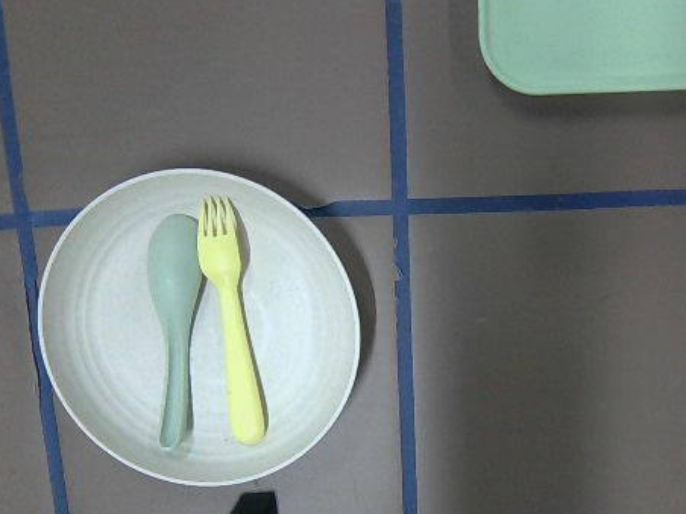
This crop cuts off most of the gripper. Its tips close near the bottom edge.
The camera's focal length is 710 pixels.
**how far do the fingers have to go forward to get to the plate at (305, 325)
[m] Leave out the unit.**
0.304

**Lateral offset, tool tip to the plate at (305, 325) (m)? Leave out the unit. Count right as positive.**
-0.105

